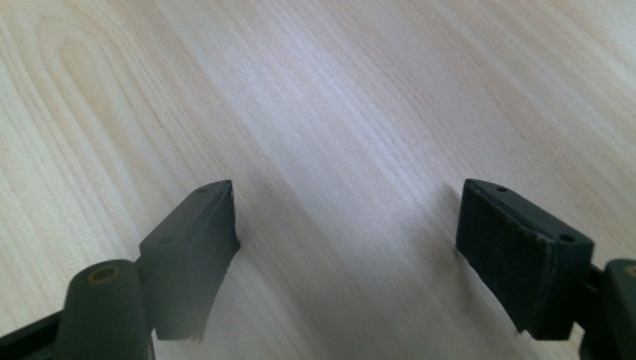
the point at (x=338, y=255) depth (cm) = 11.3
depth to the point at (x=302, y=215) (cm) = 11.5
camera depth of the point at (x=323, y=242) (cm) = 11.3
